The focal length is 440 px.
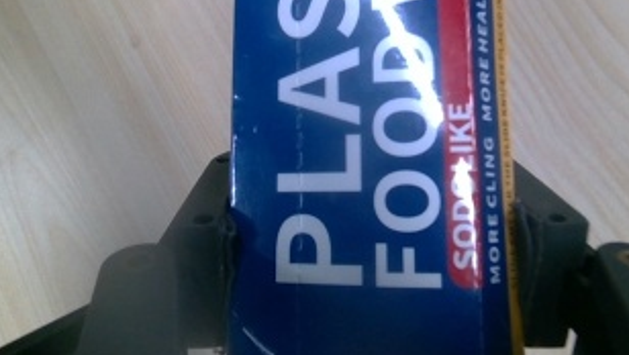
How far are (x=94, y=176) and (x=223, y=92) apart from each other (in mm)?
74

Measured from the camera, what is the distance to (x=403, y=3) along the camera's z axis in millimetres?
72

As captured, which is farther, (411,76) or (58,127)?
(58,127)

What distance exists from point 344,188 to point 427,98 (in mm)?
20

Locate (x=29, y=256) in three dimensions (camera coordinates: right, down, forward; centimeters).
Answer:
(-13.7, 3.8, 21.5)

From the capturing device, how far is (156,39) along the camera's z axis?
0.22 meters

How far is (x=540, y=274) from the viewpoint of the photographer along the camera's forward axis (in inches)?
2.91

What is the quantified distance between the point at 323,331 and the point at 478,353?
0.079 ft

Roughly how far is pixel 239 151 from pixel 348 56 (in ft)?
0.08

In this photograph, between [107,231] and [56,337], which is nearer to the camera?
[56,337]

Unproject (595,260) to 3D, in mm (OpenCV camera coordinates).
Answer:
(44, 13, 69)

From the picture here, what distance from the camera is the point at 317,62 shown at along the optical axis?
7.4 cm

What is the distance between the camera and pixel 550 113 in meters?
0.21

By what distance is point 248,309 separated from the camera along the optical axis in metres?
0.07

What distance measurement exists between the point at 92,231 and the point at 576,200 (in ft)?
0.75

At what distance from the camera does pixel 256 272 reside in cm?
7.4

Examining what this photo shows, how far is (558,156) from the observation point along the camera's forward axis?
206 mm

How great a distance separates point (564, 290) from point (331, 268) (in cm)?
3.9

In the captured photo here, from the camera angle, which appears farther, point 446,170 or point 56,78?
point 56,78

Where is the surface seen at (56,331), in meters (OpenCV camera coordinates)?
(-0.039, 0.023, 0.068)

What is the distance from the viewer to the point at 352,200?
0.07 metres
